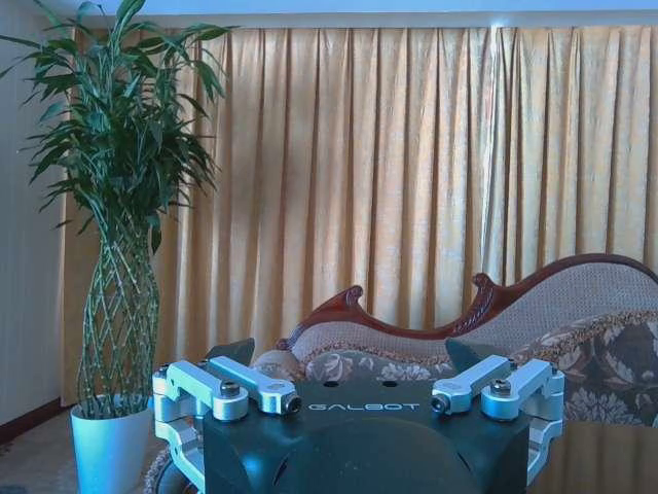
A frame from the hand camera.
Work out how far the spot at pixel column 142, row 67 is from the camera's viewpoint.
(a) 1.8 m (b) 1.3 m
(a) 1.8 m
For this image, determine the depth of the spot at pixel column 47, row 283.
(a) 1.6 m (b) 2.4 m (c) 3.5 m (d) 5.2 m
(b) 2.4 m
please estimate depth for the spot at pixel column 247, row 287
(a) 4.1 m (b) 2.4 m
(b) 2.4 m
